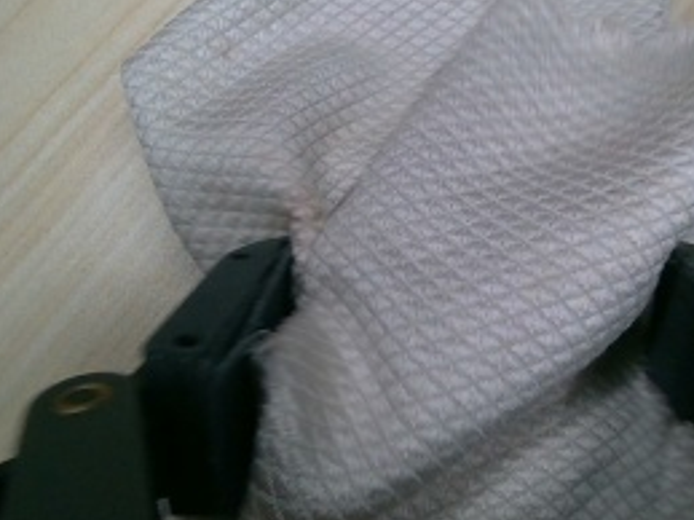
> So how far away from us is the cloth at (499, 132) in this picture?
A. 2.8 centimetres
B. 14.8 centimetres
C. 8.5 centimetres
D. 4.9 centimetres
C
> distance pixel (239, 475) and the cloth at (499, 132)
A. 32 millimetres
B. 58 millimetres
B
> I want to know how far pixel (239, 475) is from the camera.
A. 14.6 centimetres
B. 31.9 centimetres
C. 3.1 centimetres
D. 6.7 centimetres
D
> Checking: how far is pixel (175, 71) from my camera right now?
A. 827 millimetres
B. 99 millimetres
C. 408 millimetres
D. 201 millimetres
B
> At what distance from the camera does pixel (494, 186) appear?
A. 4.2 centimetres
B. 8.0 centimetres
B
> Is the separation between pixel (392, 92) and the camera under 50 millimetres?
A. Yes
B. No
B
